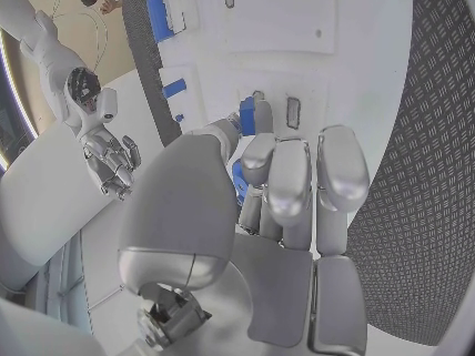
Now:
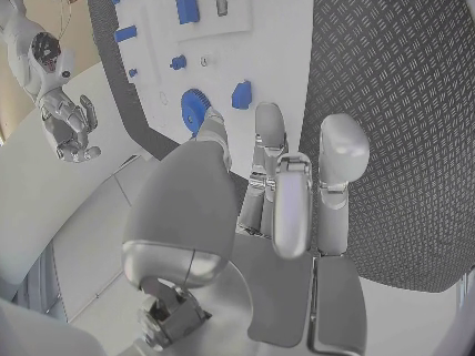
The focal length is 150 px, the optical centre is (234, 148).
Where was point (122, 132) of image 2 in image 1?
[155, 136]
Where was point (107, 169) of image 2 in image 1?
[138, 169]
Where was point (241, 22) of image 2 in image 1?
[311, 146]
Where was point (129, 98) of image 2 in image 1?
[170, 126]
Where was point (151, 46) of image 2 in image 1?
[202, 106]
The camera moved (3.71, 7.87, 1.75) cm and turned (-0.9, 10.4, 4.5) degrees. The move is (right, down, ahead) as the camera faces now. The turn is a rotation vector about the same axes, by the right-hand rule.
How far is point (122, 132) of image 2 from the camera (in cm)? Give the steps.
Same point in image 1: (155, 136)
Lens distortion: too large to triangulate
Depth ≈ 126.8 cm
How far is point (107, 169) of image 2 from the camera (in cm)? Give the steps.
Same point in image 1: (138, 169)
Lens distortion: too large to triangulate
Depth ≈ 118.5 cm
